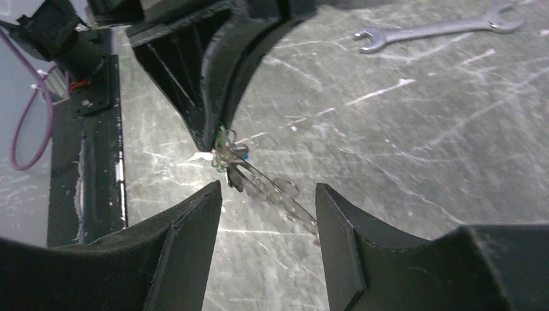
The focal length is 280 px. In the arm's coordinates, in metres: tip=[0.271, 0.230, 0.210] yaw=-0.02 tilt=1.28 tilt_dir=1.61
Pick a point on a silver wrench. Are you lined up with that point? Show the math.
Silver wrench: pixel (491, 22)
Where the gripper would land if it went straight down: (305, 236)
Offset right in the picture ≈ 0.268 m
Offset up in the picture ≈ 0.278 m
Picture right, in the arm's axes = (cos(yaw), sin(yaw)) = (cos(-0.02), sin(-0.02)) = (1.000, -0.020)
Picture up, in the arm's axes = (-sin(yaw), cos(yaw)) = (0.020, 1.000)
Move = offset right × picture right + offset up × picture up = 0.268 × (1.000, -0.020) + 0.278 × (0.020, 1.000) = (0.274, 0.273) m
New position = tip + move = (0.271, 0.230) + (0.274, 0.273) = (0.545, 0.503) m
Length of the move = √(0.274² + 0.273²) = 0.387 m
Lined up (within 0.02 m)? 0.387 ≥ 0.02, so no
